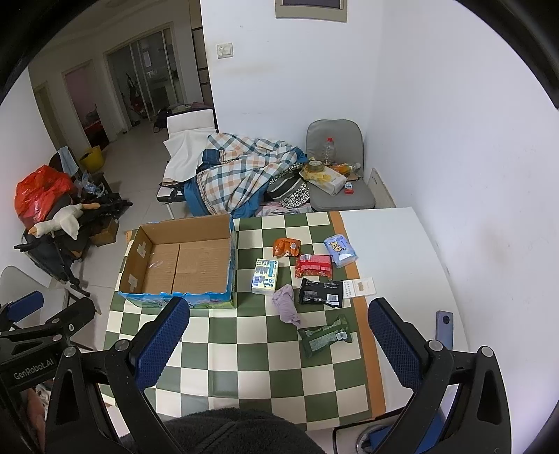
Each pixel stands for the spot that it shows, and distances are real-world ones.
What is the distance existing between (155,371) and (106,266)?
6.662 feet

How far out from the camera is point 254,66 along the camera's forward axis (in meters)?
0.91

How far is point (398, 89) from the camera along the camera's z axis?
74.2cm

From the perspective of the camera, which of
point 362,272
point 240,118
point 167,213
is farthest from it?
point 167,213

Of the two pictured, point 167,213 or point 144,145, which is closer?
point 167,213

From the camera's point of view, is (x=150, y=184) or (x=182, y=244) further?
(x=150, y=184)

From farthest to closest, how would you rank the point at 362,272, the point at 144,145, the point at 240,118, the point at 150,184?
1. the point at 144,145
2. the point at 150,184
3. the point at 240,118
4. the point at 362,272

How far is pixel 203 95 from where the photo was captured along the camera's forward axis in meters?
3.16

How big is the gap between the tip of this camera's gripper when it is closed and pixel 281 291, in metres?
0.43

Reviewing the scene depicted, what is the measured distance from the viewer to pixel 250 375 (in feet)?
1.46

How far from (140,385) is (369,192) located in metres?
1.38

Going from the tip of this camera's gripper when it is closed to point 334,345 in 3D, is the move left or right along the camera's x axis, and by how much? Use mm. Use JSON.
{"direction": "right", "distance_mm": 143}

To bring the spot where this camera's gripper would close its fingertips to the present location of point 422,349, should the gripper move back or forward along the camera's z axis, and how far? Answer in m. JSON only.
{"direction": "back", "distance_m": 0.064}

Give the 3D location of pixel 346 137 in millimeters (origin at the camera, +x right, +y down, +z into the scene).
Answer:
(434, -631, 1216)

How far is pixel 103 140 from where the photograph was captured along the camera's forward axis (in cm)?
313.5

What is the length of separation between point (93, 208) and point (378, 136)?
91.79 inches

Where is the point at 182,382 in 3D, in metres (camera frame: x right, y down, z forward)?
(-0.245, 0.376, 0.424)

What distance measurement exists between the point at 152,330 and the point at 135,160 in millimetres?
3348

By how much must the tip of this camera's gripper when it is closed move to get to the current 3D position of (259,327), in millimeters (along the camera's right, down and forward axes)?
(-47, 198, 395)

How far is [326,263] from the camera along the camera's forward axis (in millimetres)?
608

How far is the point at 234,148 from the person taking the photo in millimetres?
1239

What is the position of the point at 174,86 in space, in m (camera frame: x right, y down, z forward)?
(-1.965, -2.866, 2.996)

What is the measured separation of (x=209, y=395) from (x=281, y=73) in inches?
56.46

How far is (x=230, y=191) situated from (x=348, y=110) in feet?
2.90

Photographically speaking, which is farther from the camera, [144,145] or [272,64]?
[144,145]

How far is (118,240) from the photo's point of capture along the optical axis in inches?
63.89

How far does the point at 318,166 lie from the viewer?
123.2 cm
